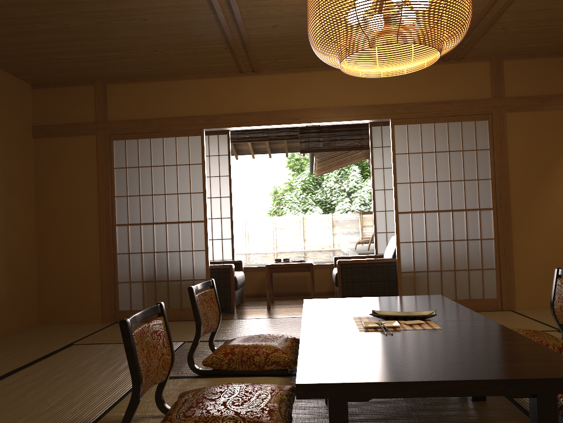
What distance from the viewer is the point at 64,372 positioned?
3191 mm

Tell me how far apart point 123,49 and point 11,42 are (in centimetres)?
87

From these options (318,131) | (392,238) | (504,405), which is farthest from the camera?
(318,131)

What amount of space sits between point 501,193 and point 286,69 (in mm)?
2453

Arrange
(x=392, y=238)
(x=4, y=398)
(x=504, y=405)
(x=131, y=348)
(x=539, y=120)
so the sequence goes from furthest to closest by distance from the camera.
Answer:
(x=392, y=238), (x=539, y=120), (x=4, y=398), (x=504, y=405), (x=131, y=348)

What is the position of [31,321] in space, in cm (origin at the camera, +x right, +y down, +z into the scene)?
(-252, 101, 491)

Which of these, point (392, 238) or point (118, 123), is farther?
point (392, 238)

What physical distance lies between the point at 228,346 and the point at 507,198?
3.23 metres

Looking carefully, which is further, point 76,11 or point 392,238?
point 392,238

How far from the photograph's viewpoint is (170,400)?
256cm

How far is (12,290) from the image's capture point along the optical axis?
4632 millimetres

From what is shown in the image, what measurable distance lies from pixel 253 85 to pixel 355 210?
39.2ft

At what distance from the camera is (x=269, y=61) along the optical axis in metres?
4.71

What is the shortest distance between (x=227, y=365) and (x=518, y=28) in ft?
11.9

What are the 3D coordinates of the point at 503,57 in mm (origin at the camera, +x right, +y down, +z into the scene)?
(2187, -1617, 4807)

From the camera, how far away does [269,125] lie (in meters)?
4.94

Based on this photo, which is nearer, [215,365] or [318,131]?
[215,365]

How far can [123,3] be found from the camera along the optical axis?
134 inches

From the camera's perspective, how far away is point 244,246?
12.8 m

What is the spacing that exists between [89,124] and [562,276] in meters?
4.97

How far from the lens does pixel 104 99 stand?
5041 millimetres

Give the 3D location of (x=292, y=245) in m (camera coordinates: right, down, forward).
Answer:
(0.28, 0.63, 12.68)

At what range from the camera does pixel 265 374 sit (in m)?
2.93
